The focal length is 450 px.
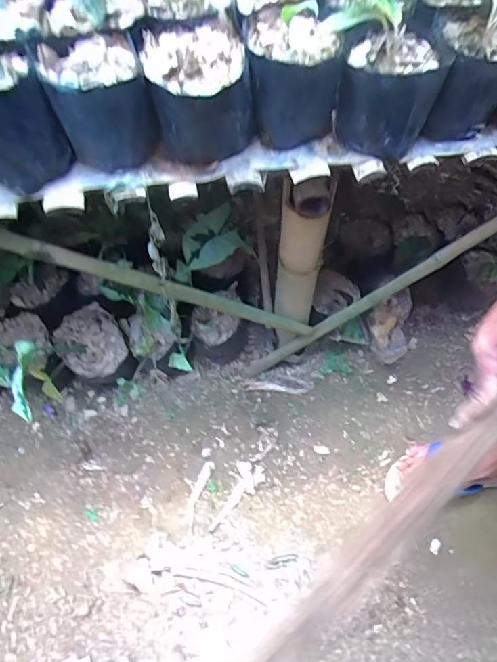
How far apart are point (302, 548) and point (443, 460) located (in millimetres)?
451

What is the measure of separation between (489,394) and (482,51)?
332 millimetres

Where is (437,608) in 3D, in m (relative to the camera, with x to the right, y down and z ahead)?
(0.318, 0.467, 0.759)

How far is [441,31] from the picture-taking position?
1.451 ft

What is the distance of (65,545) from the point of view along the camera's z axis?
31.15 inches

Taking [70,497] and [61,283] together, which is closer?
[70,497]

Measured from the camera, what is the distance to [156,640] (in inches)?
28.56

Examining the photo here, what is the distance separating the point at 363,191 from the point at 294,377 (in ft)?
1.558

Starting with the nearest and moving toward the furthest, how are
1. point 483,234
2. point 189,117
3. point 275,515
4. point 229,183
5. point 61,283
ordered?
point 189,117
point 229,183
point 483,234
point 275,515
point 61,283

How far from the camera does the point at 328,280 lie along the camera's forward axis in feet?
2.963

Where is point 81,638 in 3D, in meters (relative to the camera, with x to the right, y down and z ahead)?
(-0.267, 0.493, 0.722)

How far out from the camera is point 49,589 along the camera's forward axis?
2.475ft

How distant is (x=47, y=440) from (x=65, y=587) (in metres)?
0.262

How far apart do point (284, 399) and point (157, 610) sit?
1.409 ft

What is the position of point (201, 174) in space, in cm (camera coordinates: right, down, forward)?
(-4.8, -16.1, 46.4)

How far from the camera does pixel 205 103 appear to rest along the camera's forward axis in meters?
0.400

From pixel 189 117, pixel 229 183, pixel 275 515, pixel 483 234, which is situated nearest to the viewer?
pixel 189 117

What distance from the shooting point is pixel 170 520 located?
2.665 ft

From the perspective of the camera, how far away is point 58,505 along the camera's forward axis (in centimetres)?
83.0

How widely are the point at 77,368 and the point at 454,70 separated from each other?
0.711m

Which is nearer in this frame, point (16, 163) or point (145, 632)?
point (16, 163)

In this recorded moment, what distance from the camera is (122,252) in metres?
0.962
